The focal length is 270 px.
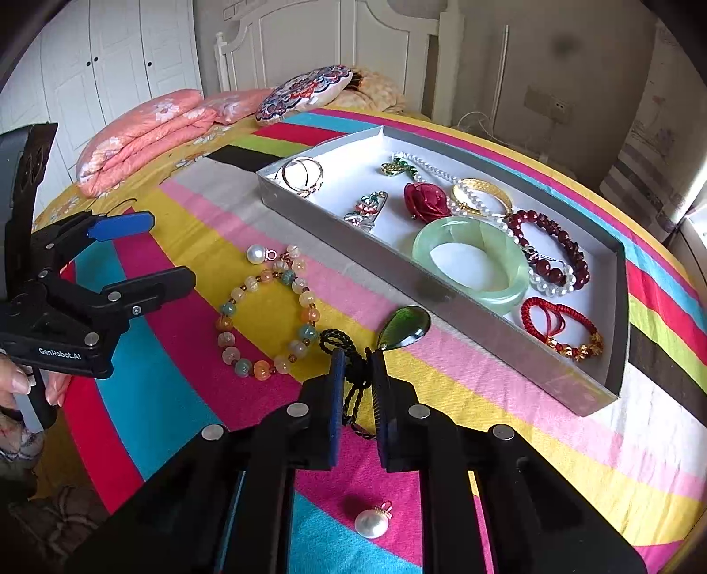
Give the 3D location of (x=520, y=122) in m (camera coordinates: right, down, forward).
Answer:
(0.596, -0.613, 0.707)

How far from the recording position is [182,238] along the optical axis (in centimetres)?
20.2

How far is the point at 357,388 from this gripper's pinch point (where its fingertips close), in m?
0.011

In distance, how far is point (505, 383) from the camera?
12.4cm

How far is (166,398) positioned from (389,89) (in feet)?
3.656

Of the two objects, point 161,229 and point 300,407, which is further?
point 161,229

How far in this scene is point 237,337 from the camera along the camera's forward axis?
5.68 inches

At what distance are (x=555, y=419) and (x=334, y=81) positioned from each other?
955mm

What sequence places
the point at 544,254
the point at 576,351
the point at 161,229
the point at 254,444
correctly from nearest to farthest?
the point at 254,444, the point at 576,351, the point at 544,254, the point at 161,229

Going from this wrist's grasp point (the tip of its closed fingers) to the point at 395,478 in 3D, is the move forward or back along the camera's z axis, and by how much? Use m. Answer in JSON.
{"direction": "back", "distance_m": 0.030}

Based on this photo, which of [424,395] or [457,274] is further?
[457,274]

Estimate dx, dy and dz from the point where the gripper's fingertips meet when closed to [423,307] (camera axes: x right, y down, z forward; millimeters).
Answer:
(38, -27, 26)

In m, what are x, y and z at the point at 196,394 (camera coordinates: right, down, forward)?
(-0.086, 0.055, 0.121)

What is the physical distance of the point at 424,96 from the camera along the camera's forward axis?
0.838 metres

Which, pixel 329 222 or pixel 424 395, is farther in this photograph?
pixel 329 222

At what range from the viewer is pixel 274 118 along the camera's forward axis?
736 mm

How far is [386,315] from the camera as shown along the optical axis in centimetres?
15.2

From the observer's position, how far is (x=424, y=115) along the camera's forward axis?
89.5 cm

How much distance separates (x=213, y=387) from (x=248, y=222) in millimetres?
139

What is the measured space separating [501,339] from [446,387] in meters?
0.037

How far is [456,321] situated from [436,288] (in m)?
0.023

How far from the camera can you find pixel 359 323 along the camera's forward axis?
15.0 centimetres

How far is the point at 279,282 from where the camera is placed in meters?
0.169

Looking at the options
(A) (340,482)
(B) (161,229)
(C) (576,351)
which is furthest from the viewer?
(B) (161,229)

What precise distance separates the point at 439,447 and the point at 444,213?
0.165 meters

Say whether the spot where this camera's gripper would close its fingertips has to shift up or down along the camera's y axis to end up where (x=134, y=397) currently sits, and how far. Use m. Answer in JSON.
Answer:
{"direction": "down", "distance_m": 0.028}

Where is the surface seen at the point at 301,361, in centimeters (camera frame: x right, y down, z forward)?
(-2.8, 3.6, 13.5)
